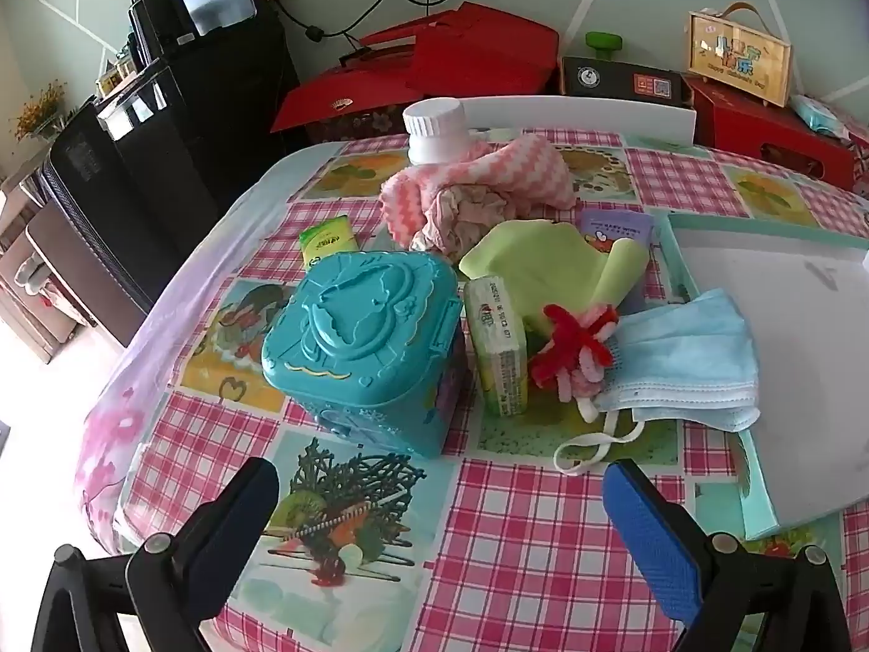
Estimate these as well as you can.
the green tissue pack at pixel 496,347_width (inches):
0.9
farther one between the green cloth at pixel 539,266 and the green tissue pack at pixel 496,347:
green cloth
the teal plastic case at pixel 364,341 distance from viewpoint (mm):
143
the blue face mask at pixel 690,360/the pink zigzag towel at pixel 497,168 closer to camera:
blue face mask
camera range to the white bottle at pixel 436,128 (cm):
25.9
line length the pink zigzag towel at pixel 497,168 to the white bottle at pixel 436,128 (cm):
6.2
